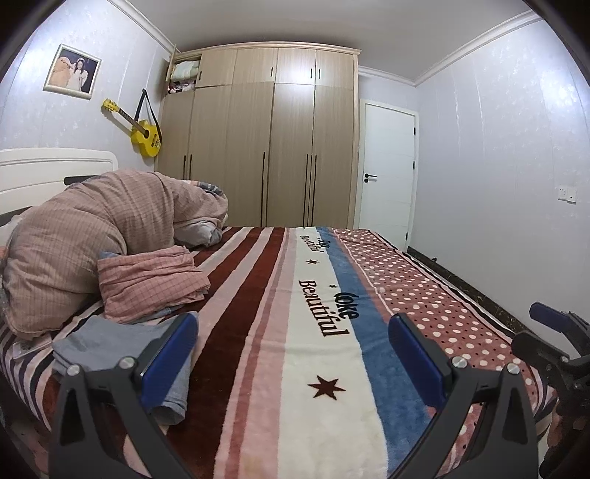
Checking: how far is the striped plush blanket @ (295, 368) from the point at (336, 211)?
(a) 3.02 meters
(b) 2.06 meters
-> b
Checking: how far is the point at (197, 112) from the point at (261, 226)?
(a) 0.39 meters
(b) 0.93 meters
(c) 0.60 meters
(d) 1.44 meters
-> d
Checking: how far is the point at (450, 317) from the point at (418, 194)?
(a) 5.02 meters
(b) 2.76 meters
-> b
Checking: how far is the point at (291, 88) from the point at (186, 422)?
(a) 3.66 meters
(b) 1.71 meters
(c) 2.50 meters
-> c
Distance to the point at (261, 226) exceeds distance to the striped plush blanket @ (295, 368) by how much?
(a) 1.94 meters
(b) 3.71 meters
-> a
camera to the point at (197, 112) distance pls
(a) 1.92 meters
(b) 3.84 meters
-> a
